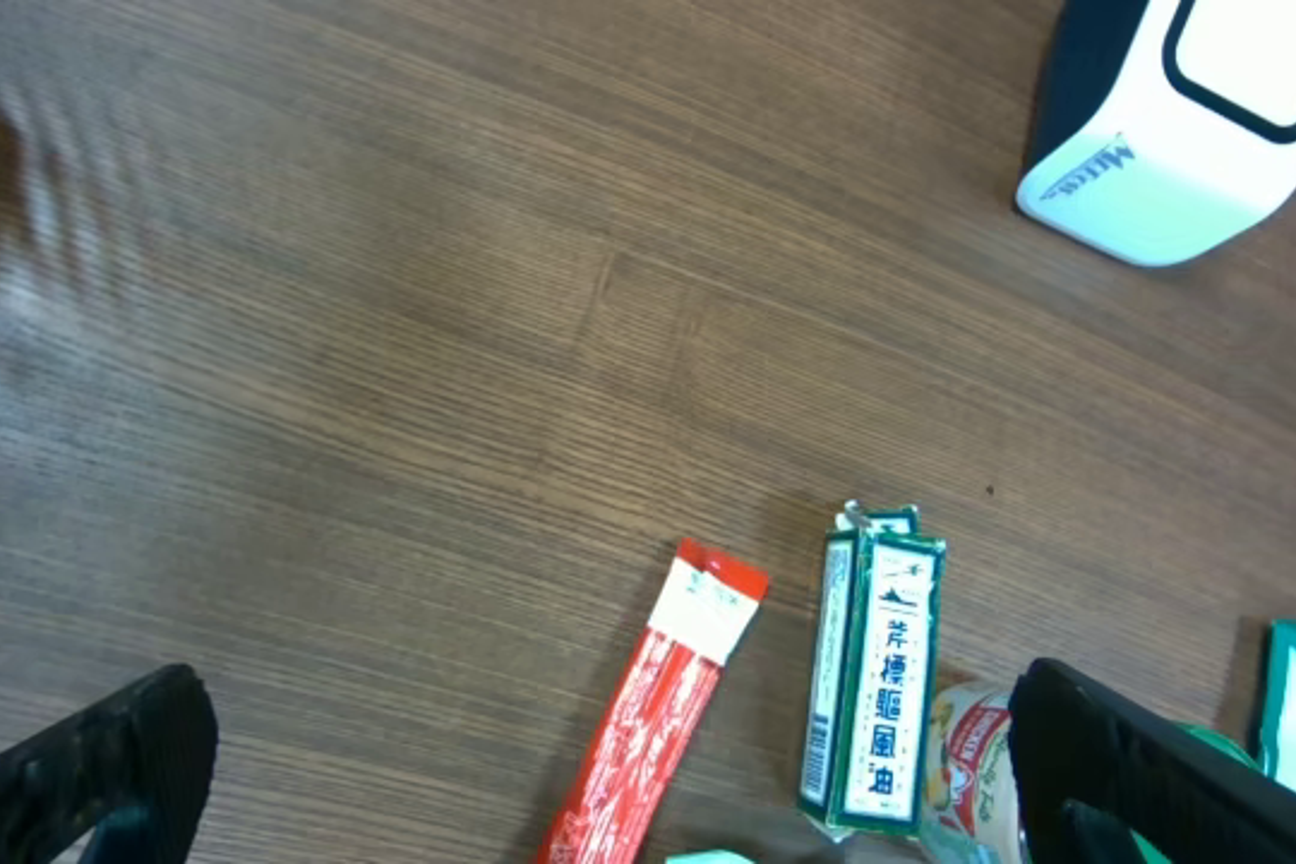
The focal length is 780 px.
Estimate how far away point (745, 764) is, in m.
0.26
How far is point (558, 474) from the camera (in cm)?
25.9
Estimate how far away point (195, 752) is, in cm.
9.0
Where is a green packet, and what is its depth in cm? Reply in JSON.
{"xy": [884, 565], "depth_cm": 25.2}
